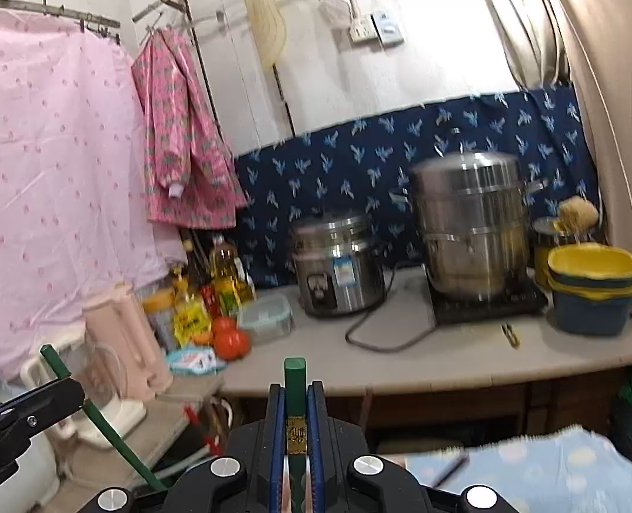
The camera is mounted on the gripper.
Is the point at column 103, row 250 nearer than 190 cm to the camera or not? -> yes
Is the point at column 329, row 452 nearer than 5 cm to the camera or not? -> no
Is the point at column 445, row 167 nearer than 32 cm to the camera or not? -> no
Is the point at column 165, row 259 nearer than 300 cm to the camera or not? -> yes
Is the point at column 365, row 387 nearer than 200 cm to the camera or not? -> yes
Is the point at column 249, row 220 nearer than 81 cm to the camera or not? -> no
